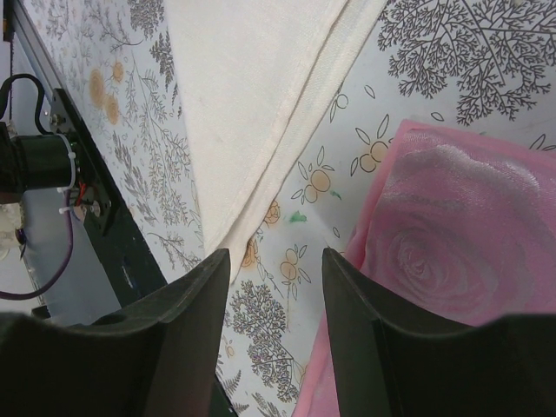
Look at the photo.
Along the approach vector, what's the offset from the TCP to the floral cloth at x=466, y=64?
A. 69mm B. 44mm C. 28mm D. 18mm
B.

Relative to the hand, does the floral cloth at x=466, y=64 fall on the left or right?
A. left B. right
B.

